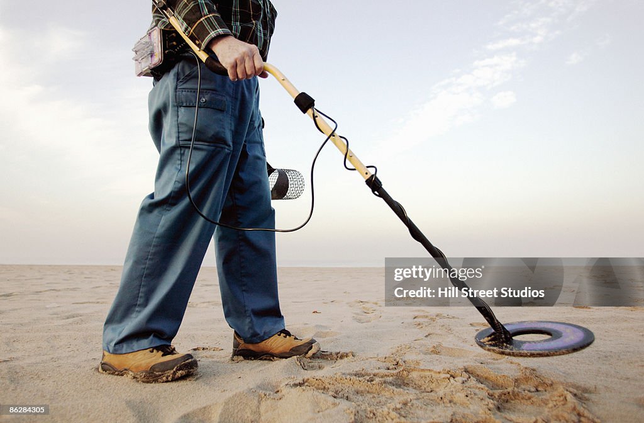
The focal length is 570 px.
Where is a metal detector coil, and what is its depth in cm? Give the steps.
Pixel: (539, 347)
Edges: (477, 342), (594, 337)
Apparent size = sqrt((594 - 477)^2 + (342 - 337)^2) = 117 px
Actual size ≈ 34.5 cm
Depth = focal length * actual size / apparent size = 570 * 34.5 / 117 = 168.1 cm
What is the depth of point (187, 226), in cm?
171.4
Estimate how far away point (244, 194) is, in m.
1.958
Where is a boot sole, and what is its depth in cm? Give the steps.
Pixel: (153, 375)
Edges: (100, 371), (195, 371)
Apparent size = 195 - 100 = 95 px
Actual size ≈ 27.1 cm
Depth = focal length * actual size / apparent size = 570 * 27.1 / 95 = 162.6 cm
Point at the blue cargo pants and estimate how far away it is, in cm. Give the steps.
Pixel: (188, 231)
Edges: (170, 342), (219, 77)
Apparent size = sqrt((219 - 170)^2 + (342 - 77)^2) = 269 px
Actual size ≈ 82.1 cm
Depth = focal length * actual size / apparent size = 570 * 82.1 / 269 = 174.0 cm
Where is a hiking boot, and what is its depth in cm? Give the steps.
Pixel: (150, 364)
Edges: (99, 367), (196, 364)
Apparent size = sqrt((196 - 99)^2 + (367 - 364)^2) = 97 px
Actual size ≈ 28.0 cm
Depth = focal length * actual size / apparent size = 570 * 28.0 / 97 = 164.5 cm
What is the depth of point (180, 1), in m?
1.692
